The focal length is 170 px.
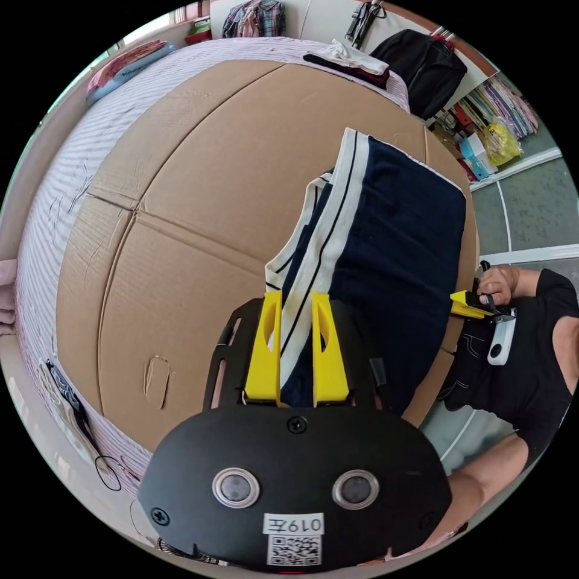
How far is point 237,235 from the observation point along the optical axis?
9.72 inches

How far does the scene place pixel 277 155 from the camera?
252 mm

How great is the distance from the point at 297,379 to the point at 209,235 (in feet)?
0.856

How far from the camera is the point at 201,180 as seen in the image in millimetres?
237

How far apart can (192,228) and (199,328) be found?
0.161 meters

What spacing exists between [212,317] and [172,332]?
0.080 metres

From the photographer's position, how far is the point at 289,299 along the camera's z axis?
23.6cm

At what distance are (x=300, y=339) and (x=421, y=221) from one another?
323 millimetres

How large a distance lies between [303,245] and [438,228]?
30.9 centimetres

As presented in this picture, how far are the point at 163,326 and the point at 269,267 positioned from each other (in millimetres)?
205

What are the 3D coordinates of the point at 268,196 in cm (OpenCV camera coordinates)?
(-3.9, -15.9, 25.1)

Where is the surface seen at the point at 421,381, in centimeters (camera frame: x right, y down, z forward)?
(27.3, 18.6, 26.6)

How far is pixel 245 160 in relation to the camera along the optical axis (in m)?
0.246

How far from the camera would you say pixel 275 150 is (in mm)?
251

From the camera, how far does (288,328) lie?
9.28 inches

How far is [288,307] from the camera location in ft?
0.773

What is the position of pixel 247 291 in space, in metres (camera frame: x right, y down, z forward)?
(-0.066, -0.002, 0.250)

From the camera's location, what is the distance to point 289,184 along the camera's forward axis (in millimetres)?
255
